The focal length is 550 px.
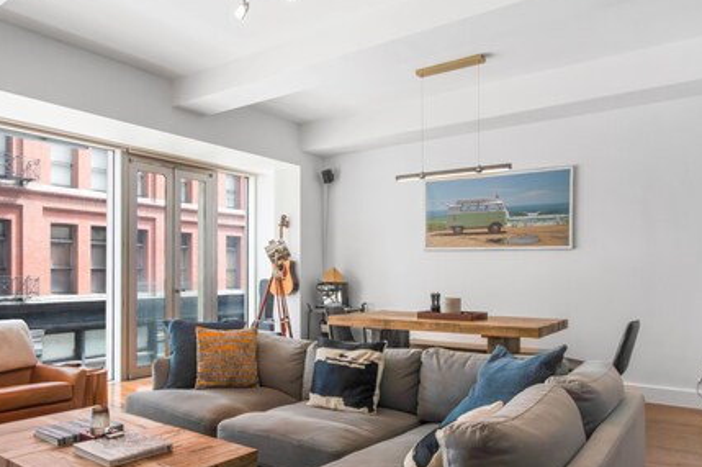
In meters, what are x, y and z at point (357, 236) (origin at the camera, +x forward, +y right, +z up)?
(6.96, 0.07, -0.05)

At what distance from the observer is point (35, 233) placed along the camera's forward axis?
5176 mm

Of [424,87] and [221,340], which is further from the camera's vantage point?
[424,87]

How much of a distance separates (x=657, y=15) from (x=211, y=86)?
3.44 meters

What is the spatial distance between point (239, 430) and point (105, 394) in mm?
1546

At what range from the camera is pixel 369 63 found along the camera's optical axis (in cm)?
425

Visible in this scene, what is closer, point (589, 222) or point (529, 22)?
point (529, 22)

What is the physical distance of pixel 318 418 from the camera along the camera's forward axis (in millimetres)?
2804

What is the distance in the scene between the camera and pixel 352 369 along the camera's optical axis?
303 cm

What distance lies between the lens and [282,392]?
3547 millimetres

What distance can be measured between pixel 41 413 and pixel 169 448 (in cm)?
170

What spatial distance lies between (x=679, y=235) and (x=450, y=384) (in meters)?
3.28

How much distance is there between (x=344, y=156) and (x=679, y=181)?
11.8ft

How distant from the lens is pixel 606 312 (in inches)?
212

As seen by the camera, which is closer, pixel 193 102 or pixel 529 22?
pixel 529 22

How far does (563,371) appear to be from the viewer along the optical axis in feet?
8.56

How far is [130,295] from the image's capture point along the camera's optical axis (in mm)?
5631

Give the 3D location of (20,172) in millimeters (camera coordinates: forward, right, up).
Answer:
(5024, -3124, 573)

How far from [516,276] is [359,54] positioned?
2954mm

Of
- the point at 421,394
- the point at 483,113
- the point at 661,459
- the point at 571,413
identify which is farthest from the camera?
the point at 483,113

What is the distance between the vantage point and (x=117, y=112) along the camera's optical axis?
466cm

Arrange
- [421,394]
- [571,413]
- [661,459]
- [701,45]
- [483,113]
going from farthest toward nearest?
[483,113], [701,45], [661,459], [421,394], [571,413]

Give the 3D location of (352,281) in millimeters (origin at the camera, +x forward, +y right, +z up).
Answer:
(6964, 6, -604)
